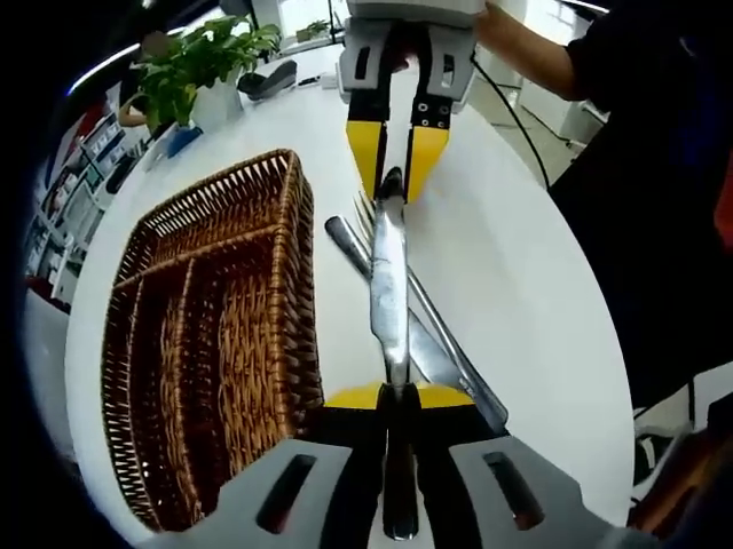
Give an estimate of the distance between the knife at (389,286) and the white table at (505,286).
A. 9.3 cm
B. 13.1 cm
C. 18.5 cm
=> A
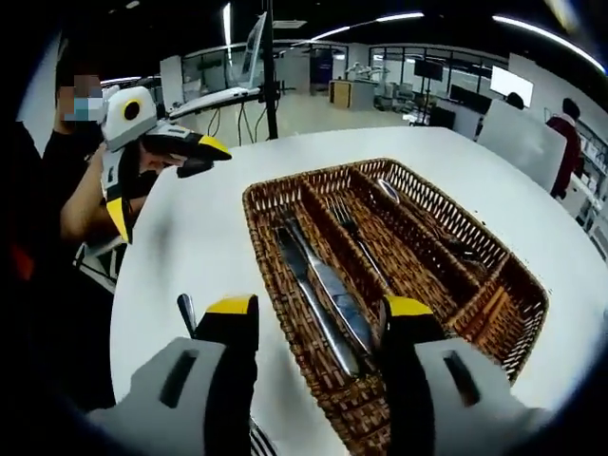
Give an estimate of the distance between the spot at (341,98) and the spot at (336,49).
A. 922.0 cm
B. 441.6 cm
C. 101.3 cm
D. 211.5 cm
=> D
